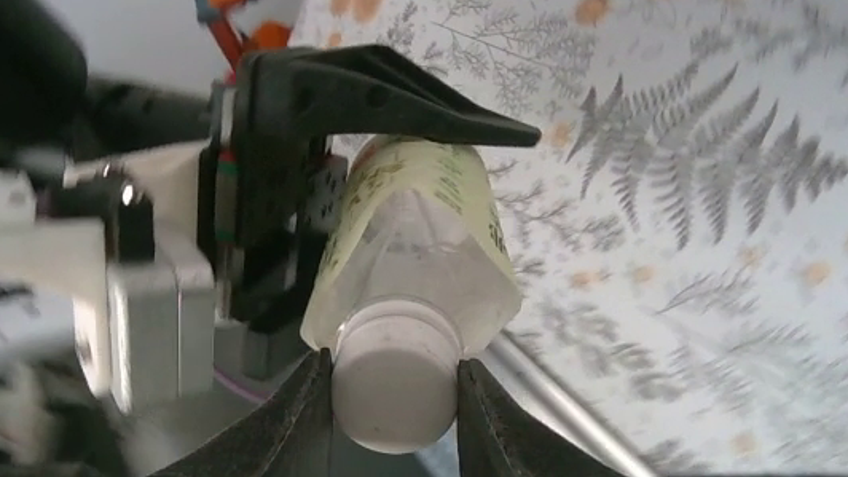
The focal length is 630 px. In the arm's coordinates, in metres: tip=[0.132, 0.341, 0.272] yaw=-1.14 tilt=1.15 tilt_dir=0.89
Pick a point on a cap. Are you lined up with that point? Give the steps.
Cap: at (396, 393)
Spot straight below the gripper: (397, 366)
Error right in the image ≈ 0.006 m
Error up in the image ≈ -0.006 m
Image right, in the arm's axes = (cos(yaw), sin(yaw)) = (cos(-1.14), sin(-1.14)) = (0.418, -0.909)
Image up, in the arm's axes = (-sin(yaw), cos(yaw)) = (0.909, 0.418)
Move = error right * image right + error up * image up = 0.006 * (0.418, -0.909) + (-0.006) * (0.909, 0.418) = (-0.003, -0.008) m
New position = tip + move = (0.132, 0.341) + (-0.003, -0.008) = (0.129, 0.333) m
Length of the move = sqrt((-0.003)^2 + (-0.008)^2) = 0.009 m
Lined up (within 0.02 m)? 0.009 < 0.02, so yes
